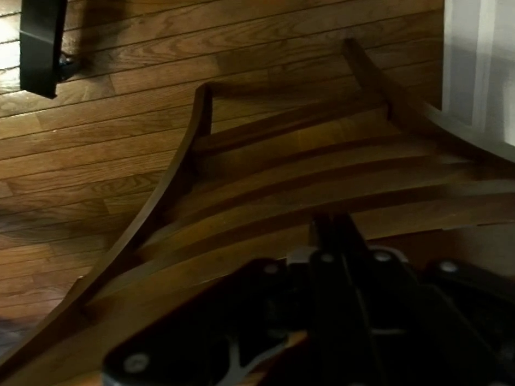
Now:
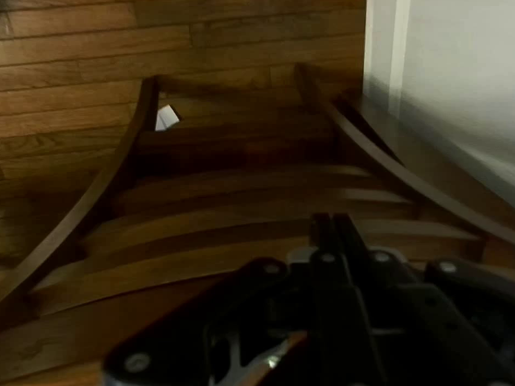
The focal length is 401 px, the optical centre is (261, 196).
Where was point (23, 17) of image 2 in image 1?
[122, 77]
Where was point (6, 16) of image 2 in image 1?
[109, 77]
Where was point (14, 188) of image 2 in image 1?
[116, 222]
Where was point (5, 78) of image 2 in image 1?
[108, 130]
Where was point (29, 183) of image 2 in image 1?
[129, 217]
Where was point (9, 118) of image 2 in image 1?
[112, 163]
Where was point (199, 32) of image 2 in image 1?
[276, 74]
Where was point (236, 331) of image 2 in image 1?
on the gripper
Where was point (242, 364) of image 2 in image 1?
on the gripper
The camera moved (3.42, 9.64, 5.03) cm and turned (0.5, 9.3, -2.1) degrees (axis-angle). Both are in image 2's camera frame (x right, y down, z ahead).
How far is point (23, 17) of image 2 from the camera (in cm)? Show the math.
In image 1: (122, 77)
Lens distortion: small
Corrected for the turn = (122, 77) rotated by (-0.5, -9.3, 2.1) degrees = (49, 66)
Disparity in y = 66 - 17 = 49 px
Pixels from centre = 66 - 196 = -130 px
Depth = (focal length × move down - pixels from centre × move ahead) / disparity = (401 × 9.64 - (-130) × 5.03) / 49 = (3865.64 - (-653.9)) / 49 = 4519.54 / 49 = 92.2 cm
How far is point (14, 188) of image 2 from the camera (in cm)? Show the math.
In image 1: (116, 222)
Lens distortion: small
Corrected for the turn = (116, 222) rotated by (-0.5, -9.3, 2.1) degrees = (36, 221)
Disparity in y = 221 - 188 = 33 px
Pixels from centre = 221 - 196 = 25 px
Depth = (focal length × move down - pixels from centre × move ahead) / disparity = (401 × 9.64 - 25 × 5.03) / 33 = (3865.64 - 125.75) / 33 = 3739.89 / 33 = 113.3 cm
